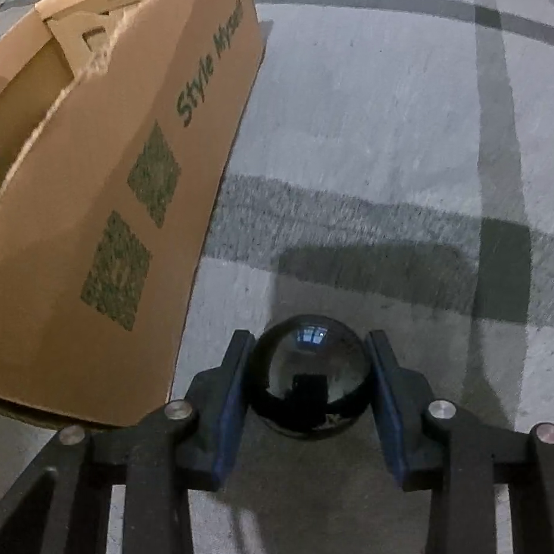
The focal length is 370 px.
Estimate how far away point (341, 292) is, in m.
0.167
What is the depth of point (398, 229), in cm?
18.1
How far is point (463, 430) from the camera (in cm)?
6.7
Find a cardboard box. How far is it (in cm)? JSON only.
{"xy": [34, 283], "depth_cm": 7.7}
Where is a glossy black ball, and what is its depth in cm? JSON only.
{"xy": [308, 379], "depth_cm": 9.0}
